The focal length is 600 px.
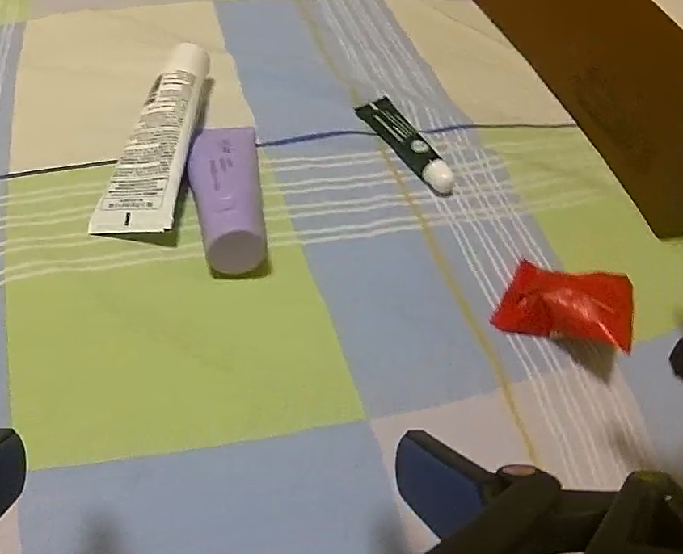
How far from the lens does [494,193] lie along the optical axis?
1.164ft

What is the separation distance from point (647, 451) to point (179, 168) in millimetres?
280

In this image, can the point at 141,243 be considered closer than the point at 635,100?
Yes

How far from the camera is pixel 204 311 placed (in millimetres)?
267

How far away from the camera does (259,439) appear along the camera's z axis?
0.236m

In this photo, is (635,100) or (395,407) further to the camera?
(635,100)

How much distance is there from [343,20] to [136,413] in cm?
34.3

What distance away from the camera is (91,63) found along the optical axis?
1.180 ft

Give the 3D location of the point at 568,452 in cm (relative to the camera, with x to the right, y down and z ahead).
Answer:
(11.0, 8.0, 26.1)

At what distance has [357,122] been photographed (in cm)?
36.8

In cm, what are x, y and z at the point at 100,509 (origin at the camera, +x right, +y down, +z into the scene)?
(-8.9, 9.0, 20.4)

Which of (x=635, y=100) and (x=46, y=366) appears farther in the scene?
(x=635, y=100)

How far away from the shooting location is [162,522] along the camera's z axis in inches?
8.17

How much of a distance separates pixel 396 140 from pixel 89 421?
234 millimetres

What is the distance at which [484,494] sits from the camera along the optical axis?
0.101 meters

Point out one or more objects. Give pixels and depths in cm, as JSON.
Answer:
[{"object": "green tube", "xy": [403, 143], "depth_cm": 35.1}, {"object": "box", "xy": [630, 82], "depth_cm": 36.1}]

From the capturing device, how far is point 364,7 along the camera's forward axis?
461 mm

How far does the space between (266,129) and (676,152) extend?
0.260 m
